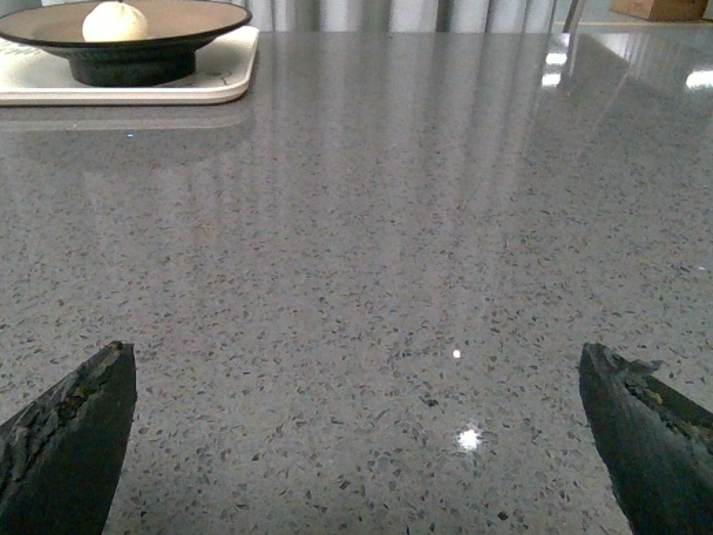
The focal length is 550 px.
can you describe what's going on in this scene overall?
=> a shiny grey speckled surface fills most of the view, with two dark gripper fingers poking in at the bottom corners. at the top left, a pale round bun-like item sits in a wide dark dish with a brown inside, resting on a white tray. there's a light, pleated-looking backdrop behind it and a bit of a cardboard-coloured box at the top right.
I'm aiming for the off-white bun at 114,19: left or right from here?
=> left
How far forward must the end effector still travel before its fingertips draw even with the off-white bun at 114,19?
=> 0.410 meters
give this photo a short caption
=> pale bun in a dark dish on a speckled tabletop
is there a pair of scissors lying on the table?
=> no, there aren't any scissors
